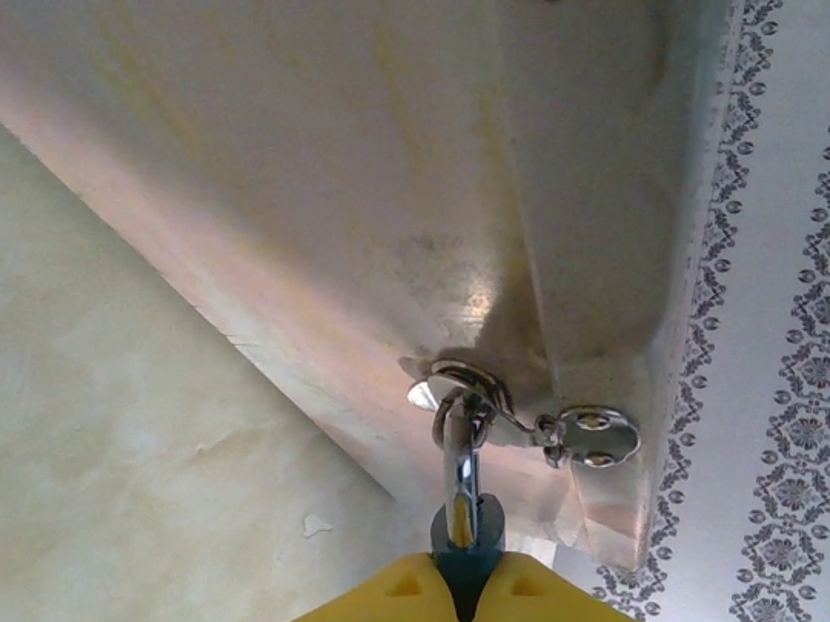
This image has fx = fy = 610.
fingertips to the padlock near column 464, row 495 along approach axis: 0.007 m
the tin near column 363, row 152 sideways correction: left 0.011 m
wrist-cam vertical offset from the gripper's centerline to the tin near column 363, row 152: up 0.065 m
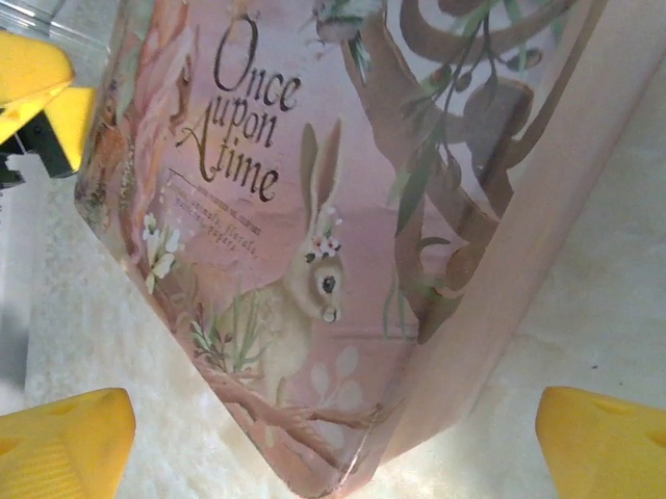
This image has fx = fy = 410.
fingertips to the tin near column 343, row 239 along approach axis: 0.028 m
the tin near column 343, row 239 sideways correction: right 0.002 m
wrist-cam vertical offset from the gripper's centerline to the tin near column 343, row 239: up 0.030 m
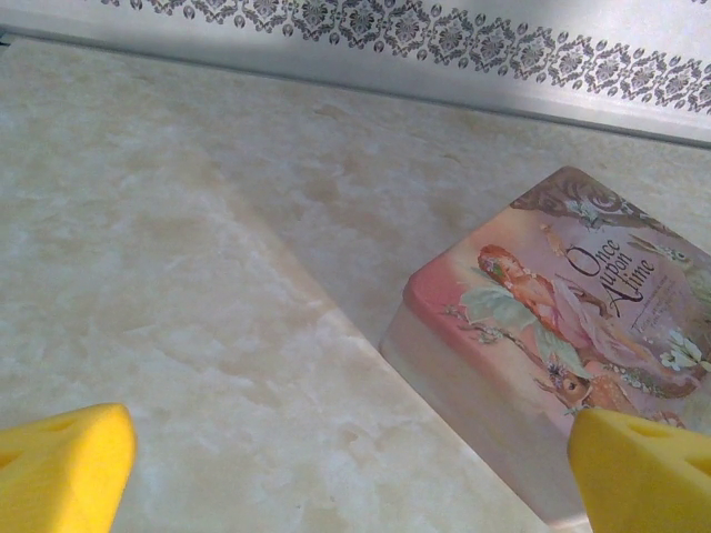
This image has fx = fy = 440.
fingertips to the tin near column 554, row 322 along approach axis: 0.168 m
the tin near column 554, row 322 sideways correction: right 0.130 m
